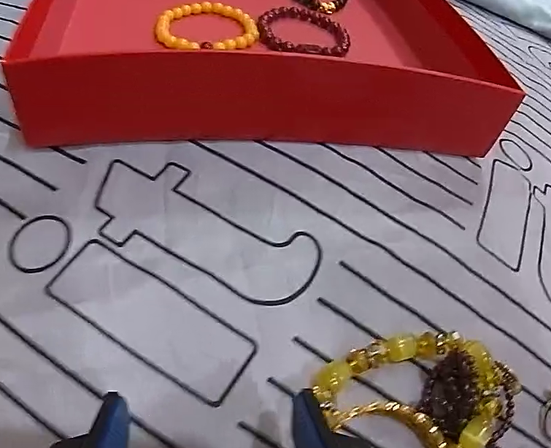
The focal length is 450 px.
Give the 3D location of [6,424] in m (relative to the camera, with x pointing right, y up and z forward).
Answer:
(-0.086, -0.064, 0.115)

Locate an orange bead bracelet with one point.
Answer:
[206, 26]

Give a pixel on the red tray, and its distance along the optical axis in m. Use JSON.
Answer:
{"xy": [259, 101], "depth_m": 0.186}

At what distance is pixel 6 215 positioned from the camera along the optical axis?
0.525 ft

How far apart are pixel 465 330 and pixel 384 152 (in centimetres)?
9.6

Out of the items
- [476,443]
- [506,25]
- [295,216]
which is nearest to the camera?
[476,443]

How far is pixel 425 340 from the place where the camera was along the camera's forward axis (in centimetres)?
16.1

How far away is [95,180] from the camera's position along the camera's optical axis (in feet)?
0.586

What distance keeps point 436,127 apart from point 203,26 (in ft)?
0.500

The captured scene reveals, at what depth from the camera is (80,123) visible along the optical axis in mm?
176

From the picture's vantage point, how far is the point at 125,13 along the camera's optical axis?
0.262 m

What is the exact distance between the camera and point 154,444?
0.125 m

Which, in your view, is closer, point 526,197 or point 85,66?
point 85,66

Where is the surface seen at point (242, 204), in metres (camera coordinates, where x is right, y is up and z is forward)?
(-0.013, 0.008, 0.185)

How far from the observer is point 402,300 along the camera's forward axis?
0.175 meters

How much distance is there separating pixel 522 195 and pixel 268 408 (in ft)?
0.621

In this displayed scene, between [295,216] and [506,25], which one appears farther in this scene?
[506,25]

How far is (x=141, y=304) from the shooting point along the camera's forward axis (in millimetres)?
151

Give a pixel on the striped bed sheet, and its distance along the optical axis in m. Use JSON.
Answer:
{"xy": [135, 321], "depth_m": 0.147}

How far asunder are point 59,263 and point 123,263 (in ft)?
0.082
